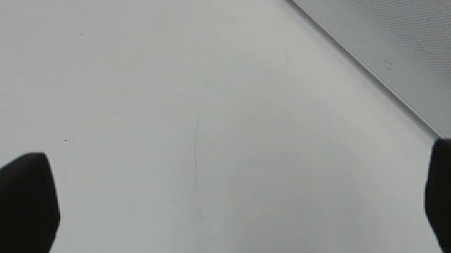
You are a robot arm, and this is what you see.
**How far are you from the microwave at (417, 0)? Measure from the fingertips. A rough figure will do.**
0.29 m

